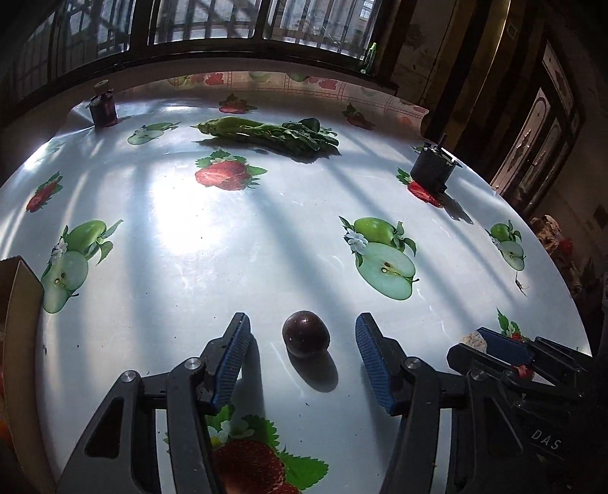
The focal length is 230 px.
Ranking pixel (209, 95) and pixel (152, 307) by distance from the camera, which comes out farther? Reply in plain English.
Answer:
Between pixel (209, 95) and pixel (152, 307), the one lying at greater depth is pixel (209, 95).
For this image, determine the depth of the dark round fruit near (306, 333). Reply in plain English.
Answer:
The depth of the dark round fruit near (306, 333) is 4.2 in.
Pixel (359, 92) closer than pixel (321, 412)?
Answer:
No.
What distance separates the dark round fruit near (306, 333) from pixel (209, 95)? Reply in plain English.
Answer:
The estimated distance from pixel (209, 95) to the dark round fruit near (306, 333) is 19.3 in.
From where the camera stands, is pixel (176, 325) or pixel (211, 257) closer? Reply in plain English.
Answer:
Weighing pixel (176, 325) against pixel (211, 257) for camera distance, the nearer is pixel (176, 325).
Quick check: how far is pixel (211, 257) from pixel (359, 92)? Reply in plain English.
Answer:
The estimated distance from pixel (359, 92) to pixel (211, 257) is 19.4 in.
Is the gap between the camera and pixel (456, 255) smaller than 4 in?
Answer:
No.
